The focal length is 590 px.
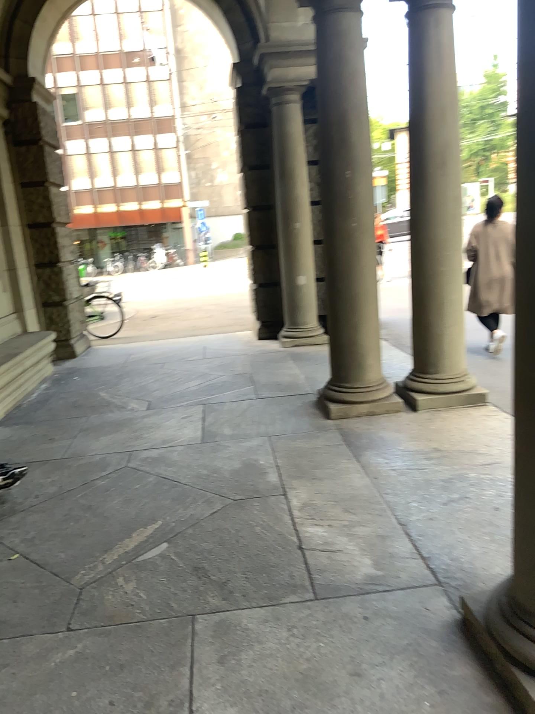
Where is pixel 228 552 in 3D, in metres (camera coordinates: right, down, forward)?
(-0.17, 0.94, 2.75)

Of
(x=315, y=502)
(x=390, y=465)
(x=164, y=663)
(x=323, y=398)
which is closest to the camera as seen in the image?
(x=164, y=663)

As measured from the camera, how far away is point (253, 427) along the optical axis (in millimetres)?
4469

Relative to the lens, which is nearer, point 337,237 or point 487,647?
point 487,647

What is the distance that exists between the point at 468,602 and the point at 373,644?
0.37 metres

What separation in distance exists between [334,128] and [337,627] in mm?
3329

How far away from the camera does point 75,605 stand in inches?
96.3

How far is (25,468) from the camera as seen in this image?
394cm

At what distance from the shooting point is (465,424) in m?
4.23

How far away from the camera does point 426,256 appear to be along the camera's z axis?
15.0 ft

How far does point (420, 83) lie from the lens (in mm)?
4273

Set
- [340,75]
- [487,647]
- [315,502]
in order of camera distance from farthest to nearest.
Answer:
1. [340,75]
2. [315,502]
3. [487,647]

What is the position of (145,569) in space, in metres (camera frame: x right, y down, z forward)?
(-0.54, 0.98, 2.67)

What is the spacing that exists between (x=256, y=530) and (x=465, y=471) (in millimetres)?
1310

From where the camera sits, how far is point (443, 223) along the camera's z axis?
178 inches

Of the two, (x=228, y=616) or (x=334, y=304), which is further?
(x=334, y=304)

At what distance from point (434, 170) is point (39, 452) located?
11.7ft

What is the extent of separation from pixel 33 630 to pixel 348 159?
3530 millimetres

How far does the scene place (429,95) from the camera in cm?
430

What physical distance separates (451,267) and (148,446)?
2676 mm

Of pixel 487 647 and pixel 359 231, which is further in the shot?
pixel 359 231

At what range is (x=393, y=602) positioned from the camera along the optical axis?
2.30m

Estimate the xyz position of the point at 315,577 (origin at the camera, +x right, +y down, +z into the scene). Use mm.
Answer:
(205, 962, 2510)
